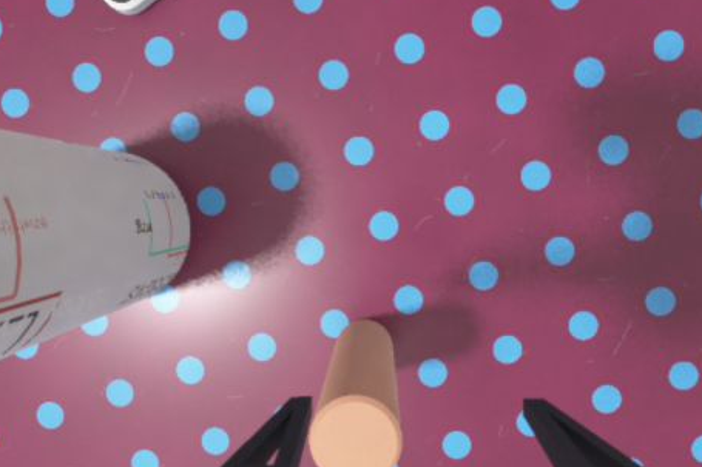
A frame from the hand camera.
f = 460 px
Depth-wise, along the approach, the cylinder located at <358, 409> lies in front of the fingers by 15 mm.
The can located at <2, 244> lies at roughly 100 mm from the camera.
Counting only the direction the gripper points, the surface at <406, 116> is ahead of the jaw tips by 101 mm.
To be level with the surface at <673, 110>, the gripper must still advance 100 mm.
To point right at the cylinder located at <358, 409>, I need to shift 14 mm left and 9 mm down.
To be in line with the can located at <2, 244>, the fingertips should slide 90 mm left.
